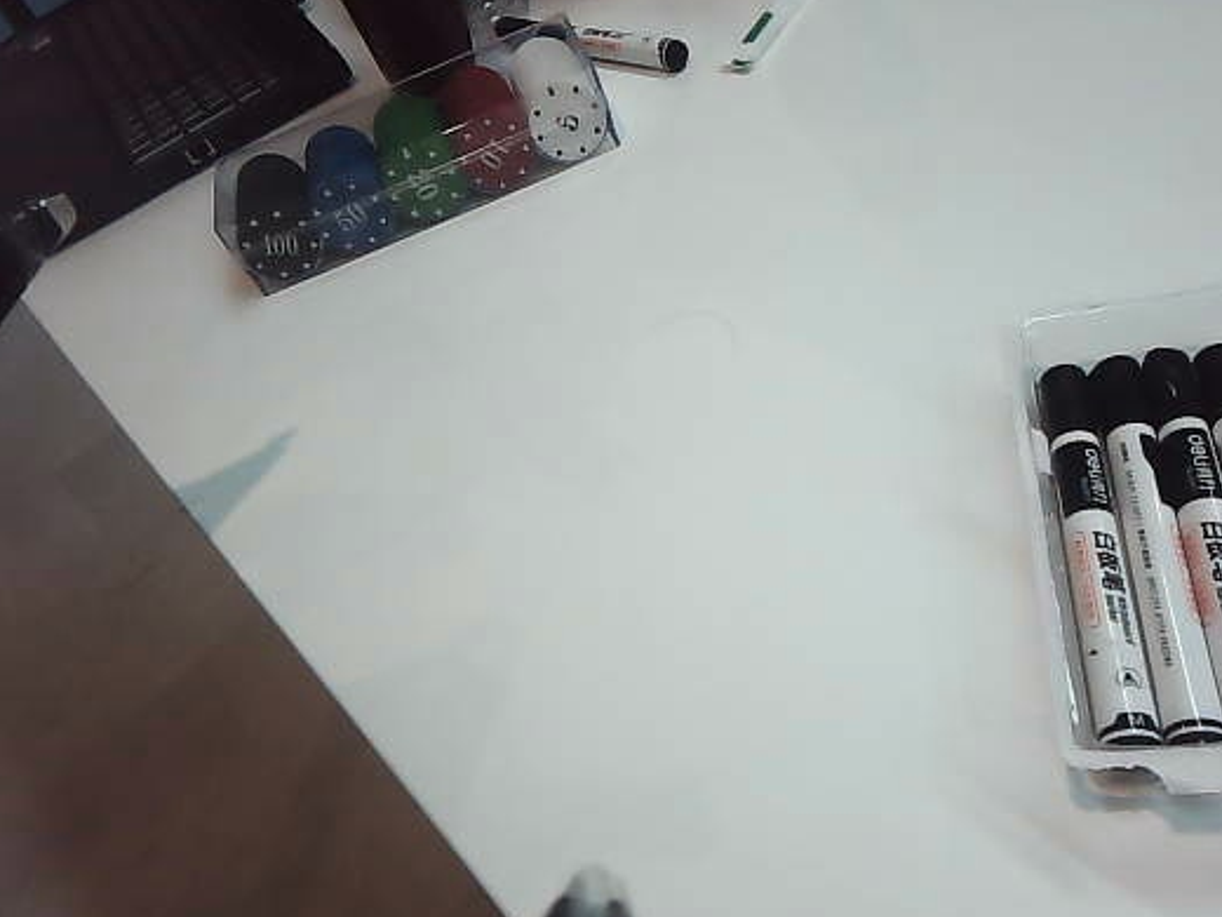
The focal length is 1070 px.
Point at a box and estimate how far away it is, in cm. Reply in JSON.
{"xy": [400, 161], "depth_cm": 53.3}
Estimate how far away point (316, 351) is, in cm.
51.4
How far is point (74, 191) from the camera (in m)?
0.661
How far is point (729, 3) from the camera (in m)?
0.622
